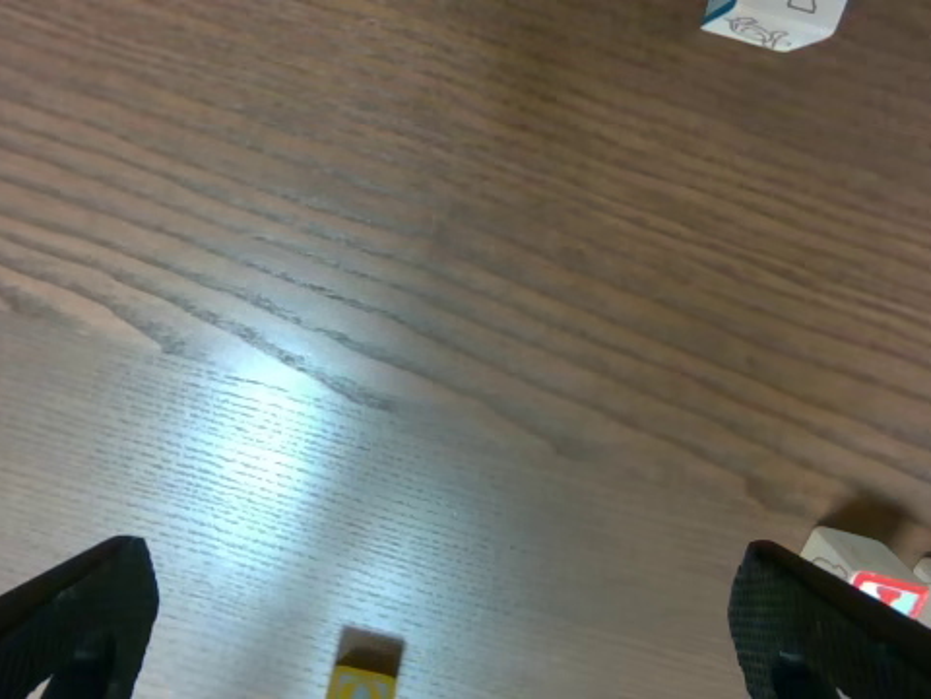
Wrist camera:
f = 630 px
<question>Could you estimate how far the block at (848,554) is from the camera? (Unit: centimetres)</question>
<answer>24.3 cm from the camera.</answer>
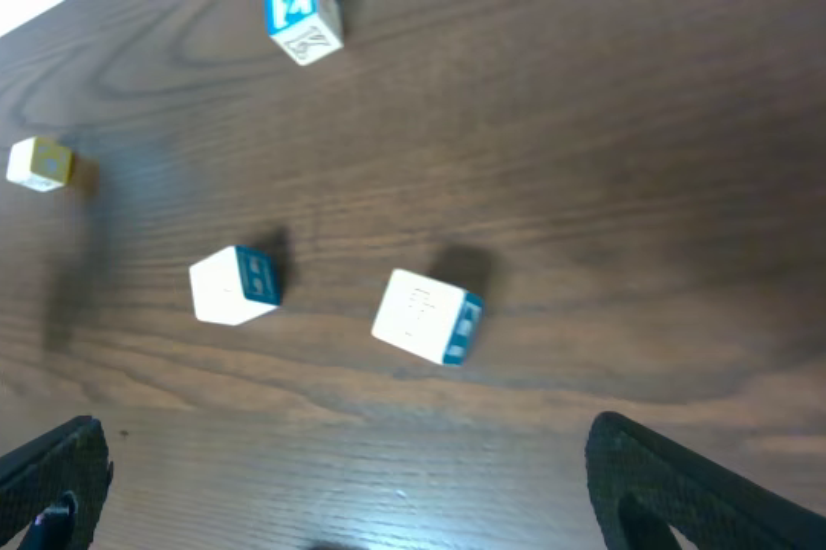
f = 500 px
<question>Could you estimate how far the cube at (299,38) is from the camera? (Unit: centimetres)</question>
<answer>26.7 cm from the camera.</answer>
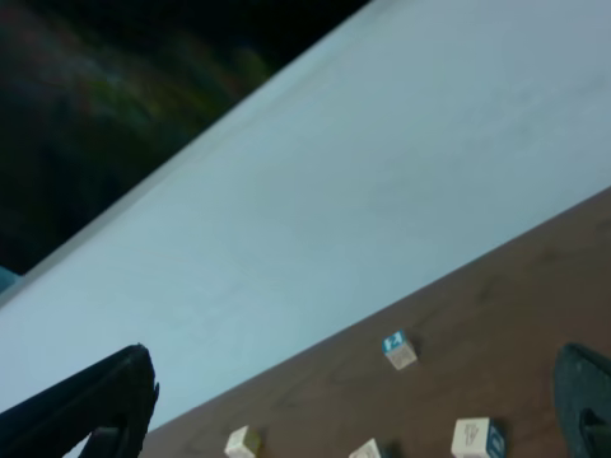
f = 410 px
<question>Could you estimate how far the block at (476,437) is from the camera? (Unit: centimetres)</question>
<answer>33.0 cm from the camera.</answer>
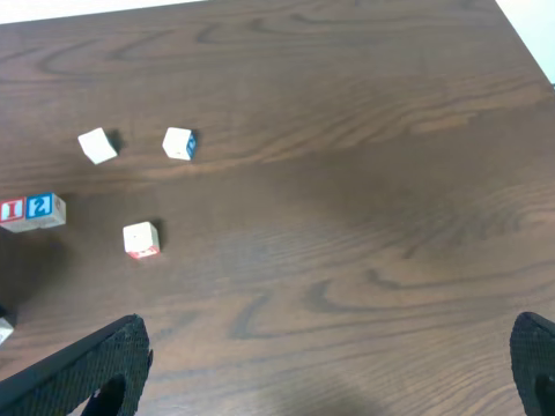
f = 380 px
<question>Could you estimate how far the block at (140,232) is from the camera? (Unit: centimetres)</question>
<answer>43.6 cm from the camera.</answer>
